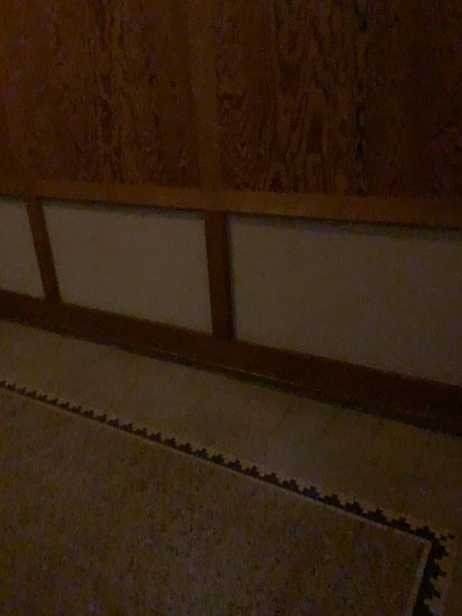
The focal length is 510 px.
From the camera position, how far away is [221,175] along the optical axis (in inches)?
91.6

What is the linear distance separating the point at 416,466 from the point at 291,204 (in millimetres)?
1172

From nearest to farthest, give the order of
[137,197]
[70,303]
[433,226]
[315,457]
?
1. [433,226]
2. [315,457]
3. [137,197]
4. [70,303]

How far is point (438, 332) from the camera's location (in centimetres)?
207

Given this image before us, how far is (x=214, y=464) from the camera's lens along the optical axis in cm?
206

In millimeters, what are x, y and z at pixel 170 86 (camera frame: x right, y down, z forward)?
(-263, -955, 2281)

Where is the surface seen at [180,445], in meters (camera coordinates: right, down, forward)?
(-0.21, 0.61, 2.19)

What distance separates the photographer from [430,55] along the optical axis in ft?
5.63

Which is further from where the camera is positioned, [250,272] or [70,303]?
[70,303]

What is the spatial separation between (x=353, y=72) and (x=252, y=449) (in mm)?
1516

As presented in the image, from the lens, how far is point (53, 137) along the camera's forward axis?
2779 millimetres

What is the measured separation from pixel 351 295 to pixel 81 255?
1645 millimetres

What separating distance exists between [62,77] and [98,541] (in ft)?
7.08

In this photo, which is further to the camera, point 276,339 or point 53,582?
point 276,339

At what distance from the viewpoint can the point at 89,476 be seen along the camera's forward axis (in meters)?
2.03

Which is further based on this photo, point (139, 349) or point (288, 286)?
point (139, 349)

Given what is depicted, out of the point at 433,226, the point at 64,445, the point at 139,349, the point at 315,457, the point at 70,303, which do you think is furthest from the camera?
the point at 70,303

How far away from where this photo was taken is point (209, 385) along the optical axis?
8.59 ft

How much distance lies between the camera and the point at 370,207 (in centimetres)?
202

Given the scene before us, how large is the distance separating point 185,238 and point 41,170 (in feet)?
3.33

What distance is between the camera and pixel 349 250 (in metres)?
2.17

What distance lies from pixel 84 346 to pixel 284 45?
6.53 feet

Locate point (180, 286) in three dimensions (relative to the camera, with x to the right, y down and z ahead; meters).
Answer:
(-0.26, -0.08, 2.72)
